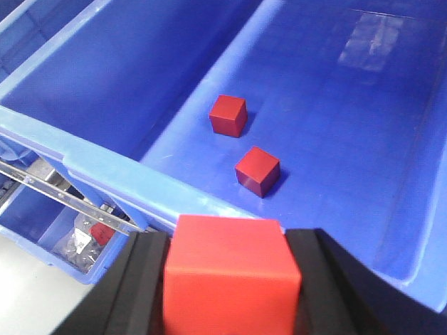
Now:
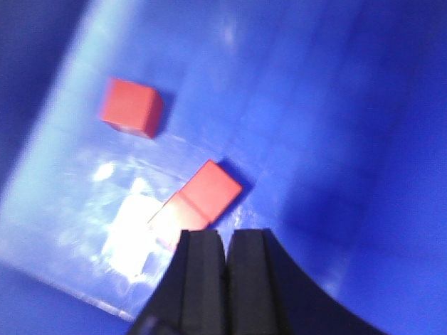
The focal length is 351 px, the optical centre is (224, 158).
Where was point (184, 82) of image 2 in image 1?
[262, 106]
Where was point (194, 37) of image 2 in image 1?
[271, 82]
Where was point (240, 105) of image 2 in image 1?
[302, 120]
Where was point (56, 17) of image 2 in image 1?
[185, 65]
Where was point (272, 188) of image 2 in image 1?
[327, 172]
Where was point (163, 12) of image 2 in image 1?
[250, 69]
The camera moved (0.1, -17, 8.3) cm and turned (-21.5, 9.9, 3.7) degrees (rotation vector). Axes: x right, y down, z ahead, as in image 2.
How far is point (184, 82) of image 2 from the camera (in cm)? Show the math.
Match in image 1: (262, 106)
Lens distortion: small
Corrected for the turn = (262, 106) rotated by (21.5, -9.9, -3.7) degrees = (193, -45)
Parallax in y = -45 - 82 = -127 px
Pixels from centre = -45 - 158 = -203 px
Depth = (focal length × move down - pixels from centre × move ahead) / parallax = (351 × (-17) - (-203) × 8.3) / (-127) = (-5967 - (-1684.9)) / (-127) = -4282.1 / (-127) = 33.7 cm
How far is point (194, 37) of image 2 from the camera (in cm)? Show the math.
Match in image 1: (271, 82)
Lens distortion: small
Corrected for the turn = (271, 82) rotated by (21.5, -9.9, -3.7) degrees = (202, -77)
Parallax in y = -77 - 37 = -114 px
Pixels from centre = -77 - 158 = -235 px
Depth = (focal length × move down - pixels from centre × move ahead) / parallax = (351 × (-17) - (-235) × 8.3) / (-114) = (-5967 - (-1950.5)) / (-114) = -4016.5 / (-114) = 35.2 cm
